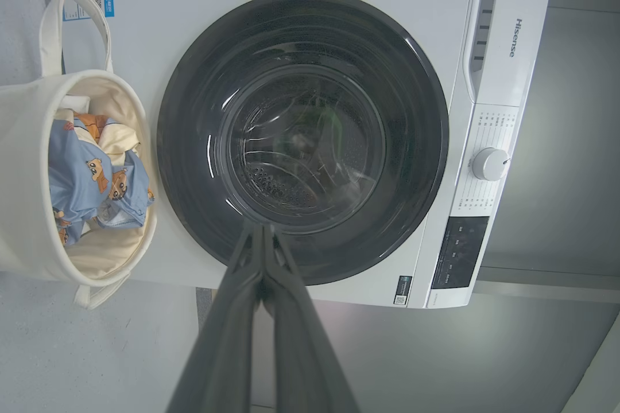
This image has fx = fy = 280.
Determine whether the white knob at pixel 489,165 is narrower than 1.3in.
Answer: no
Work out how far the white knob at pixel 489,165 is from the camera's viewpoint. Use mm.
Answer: 454mm
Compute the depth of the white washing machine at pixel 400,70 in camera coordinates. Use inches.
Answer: 16.7in
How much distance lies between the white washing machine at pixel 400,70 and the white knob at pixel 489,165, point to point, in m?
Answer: 0.218m
